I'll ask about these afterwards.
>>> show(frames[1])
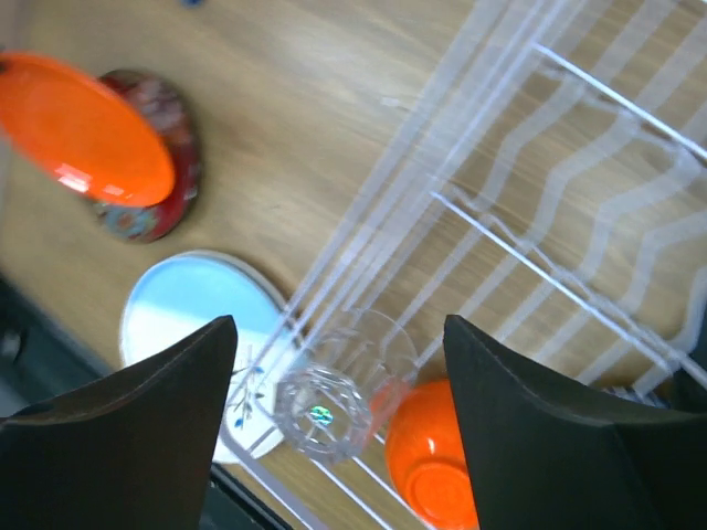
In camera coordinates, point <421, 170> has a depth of 33 cm.
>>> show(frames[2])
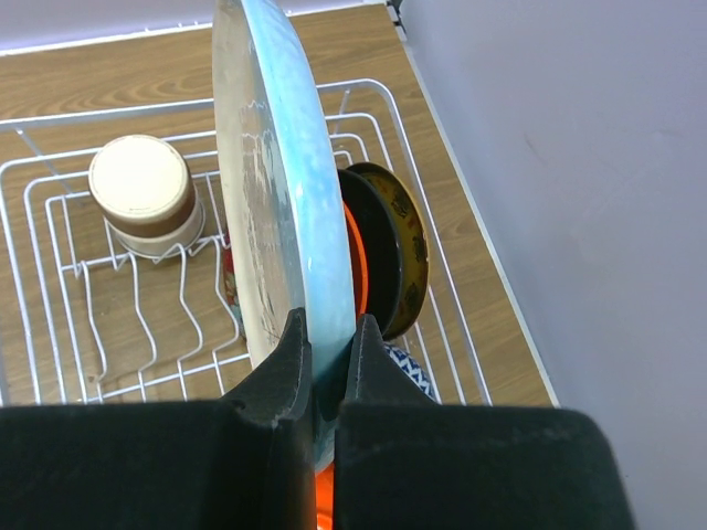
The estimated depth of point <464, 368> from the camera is 45 cm.
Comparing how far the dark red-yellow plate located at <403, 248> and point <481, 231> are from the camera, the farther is point <481, 231>.
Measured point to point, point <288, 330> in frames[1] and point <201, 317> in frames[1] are 10 cm apart.
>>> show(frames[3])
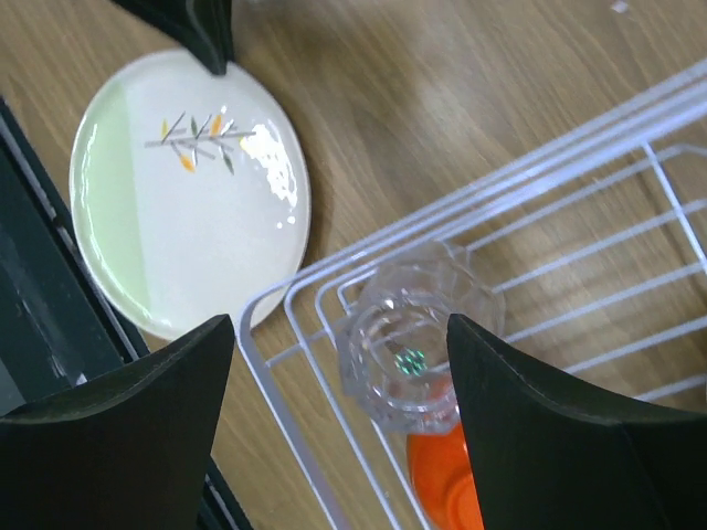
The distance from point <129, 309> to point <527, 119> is 32 cm.
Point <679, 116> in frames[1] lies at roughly 27 cm from the camera.
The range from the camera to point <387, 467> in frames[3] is 32 cm.
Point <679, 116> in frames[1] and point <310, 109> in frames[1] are 26 cm apart.
